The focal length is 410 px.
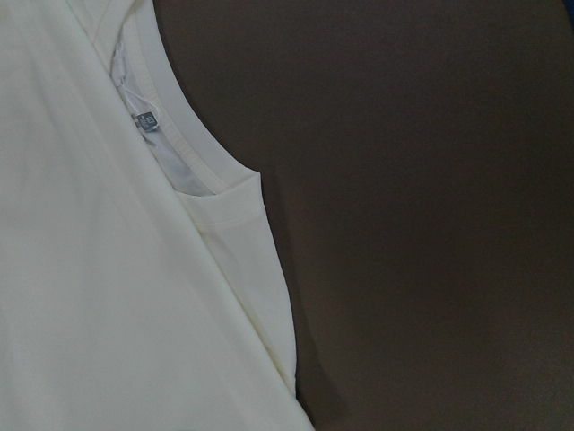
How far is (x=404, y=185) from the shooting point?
26.0 cm

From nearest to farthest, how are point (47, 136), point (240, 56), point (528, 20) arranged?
1. point (528, 20)
2. point (240, 56)
3. point (47, 136)

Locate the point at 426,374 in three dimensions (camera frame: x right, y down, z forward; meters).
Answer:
(0.087, 0.101, 0.260)

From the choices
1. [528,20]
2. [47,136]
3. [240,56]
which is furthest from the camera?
[47,136]

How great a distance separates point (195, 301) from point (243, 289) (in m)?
0.04

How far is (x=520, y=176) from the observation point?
0.24m

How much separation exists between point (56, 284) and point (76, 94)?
15.2 centimetres

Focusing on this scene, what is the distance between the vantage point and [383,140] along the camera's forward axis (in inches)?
10.34

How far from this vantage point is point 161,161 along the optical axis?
305 mm

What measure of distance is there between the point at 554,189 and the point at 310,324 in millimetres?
169

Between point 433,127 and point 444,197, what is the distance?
4.3 centimetres

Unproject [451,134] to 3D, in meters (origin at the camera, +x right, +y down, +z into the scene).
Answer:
(0.099, -0.048, 0.251)

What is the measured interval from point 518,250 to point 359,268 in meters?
0.09

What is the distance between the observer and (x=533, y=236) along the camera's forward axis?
0.24 meters

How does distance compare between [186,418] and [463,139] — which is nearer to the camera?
[463,139]

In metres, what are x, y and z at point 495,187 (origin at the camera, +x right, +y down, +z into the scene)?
(0.123, -0.016, 0.246)

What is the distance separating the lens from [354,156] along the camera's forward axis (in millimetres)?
268

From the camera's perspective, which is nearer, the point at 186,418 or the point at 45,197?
the point at 186,418

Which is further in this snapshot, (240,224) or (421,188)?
(240,224)

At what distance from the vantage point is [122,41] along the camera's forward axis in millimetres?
311

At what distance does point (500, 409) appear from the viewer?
0.25 metres

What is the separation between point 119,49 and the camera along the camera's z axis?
1.025ft

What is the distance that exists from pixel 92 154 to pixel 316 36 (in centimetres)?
19.0
